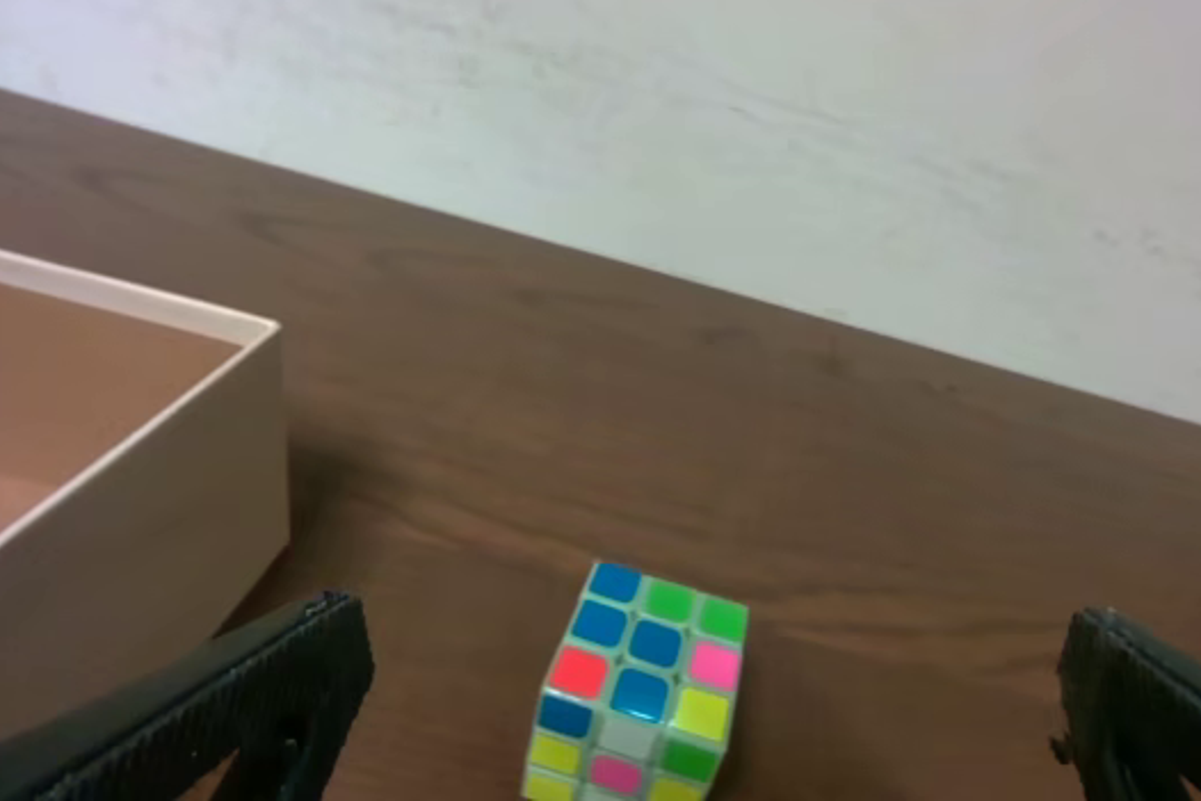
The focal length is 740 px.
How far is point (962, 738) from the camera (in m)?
0.300
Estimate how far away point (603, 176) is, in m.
0.565
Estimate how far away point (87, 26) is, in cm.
54.1
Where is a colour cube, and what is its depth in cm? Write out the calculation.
Location: (635, 701)
Edges: (546, 676), (731, 715)
Size in pixels = √((731 - 546)² + (715 - 676)²) = 189 px
Real size ≈ 5.6 cm
Distance = focal length · real size / size in pixels = 740 · 5.6 / 189 = 21.9 cm
